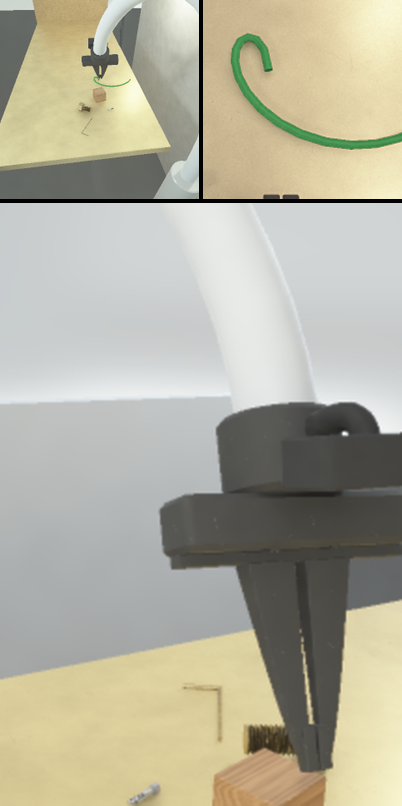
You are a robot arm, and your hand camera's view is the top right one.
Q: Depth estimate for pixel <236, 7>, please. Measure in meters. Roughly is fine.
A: 0.23m
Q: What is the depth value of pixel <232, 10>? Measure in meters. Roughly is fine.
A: 0.23m
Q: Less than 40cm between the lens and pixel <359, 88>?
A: Yes
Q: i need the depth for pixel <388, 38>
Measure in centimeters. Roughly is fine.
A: 24cm
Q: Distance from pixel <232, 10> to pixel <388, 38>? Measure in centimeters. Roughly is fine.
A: 12cm
